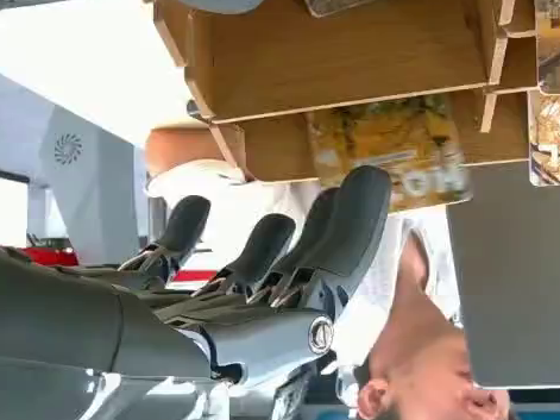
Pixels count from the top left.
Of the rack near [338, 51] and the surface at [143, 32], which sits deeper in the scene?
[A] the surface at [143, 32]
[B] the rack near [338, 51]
[A] the surface at [143, 32]
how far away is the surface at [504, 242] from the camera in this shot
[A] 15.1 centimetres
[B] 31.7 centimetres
[B] 31.7 centimetres
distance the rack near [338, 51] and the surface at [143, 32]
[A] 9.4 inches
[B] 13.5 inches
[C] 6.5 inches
[A] 9.4 inches
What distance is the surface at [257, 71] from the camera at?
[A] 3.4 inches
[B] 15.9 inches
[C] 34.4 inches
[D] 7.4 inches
[D] 7.4 inches
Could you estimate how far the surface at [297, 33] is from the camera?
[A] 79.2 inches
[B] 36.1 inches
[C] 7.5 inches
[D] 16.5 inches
[C] 7.5 inches
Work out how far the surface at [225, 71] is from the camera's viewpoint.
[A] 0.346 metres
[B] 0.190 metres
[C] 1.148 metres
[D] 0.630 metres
[B] 0.190 metres
